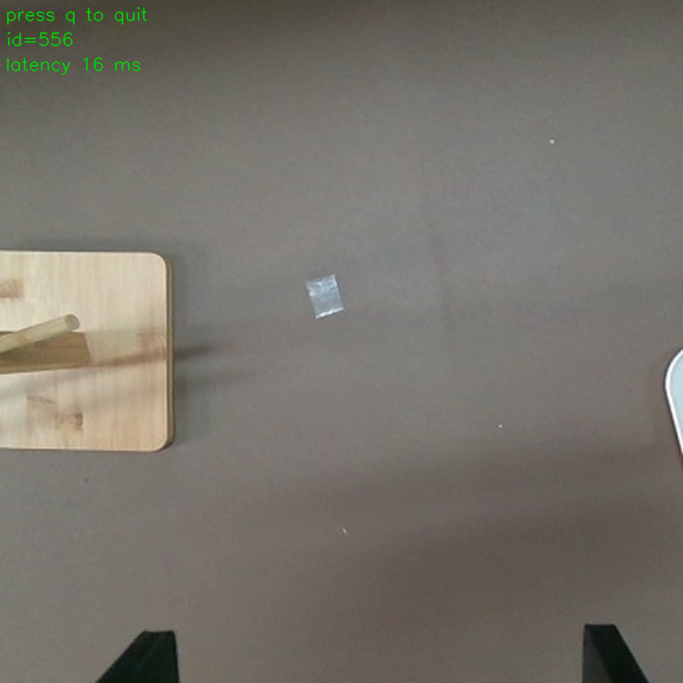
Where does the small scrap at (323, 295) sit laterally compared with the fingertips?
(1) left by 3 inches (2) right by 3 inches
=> 1
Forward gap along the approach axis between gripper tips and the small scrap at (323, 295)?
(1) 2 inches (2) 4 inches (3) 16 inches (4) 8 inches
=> 3
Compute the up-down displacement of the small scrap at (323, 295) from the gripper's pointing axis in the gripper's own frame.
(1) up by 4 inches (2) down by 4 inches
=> 1
